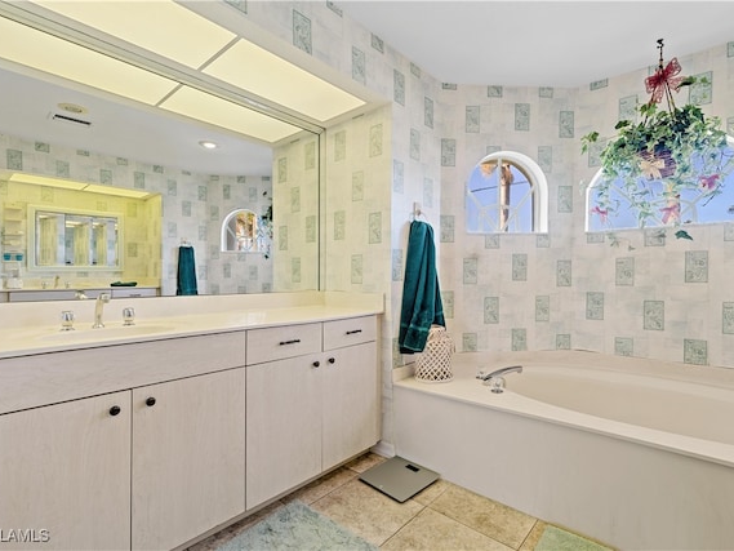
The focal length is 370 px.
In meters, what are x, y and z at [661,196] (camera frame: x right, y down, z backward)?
(1.88, -0.50, -2.37)

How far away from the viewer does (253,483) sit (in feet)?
5.24

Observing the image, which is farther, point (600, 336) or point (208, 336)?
point (600, 336)

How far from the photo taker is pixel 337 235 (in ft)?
8.20

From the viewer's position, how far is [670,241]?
92.0 inches

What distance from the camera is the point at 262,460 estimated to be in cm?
163

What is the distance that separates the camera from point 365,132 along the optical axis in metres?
2.35

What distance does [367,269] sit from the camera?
2.35 m

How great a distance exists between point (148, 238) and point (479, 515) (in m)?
2.06

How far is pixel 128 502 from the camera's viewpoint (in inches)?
49.5

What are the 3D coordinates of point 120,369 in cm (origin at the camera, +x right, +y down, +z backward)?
(-80, 31, -123)

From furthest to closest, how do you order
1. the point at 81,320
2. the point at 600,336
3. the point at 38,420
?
the point at 600,336
the point at 81,320
the point at 38,420

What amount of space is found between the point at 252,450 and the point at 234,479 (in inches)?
4.7

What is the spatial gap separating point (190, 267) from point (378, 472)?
1500mm

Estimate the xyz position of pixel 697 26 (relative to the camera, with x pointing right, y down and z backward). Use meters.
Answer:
(1.80, -1.36, -2.01)

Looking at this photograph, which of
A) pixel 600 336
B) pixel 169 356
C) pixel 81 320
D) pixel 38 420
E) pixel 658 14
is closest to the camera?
pixel 38 420

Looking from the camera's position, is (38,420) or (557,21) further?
(557,21)

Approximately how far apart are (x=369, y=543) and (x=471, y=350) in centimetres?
152

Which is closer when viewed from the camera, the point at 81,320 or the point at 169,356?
the point at 169,356

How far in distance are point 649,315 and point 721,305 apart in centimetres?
36

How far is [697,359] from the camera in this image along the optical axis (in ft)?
7.37

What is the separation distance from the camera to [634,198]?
8.07 ft

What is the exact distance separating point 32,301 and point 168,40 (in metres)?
1.26
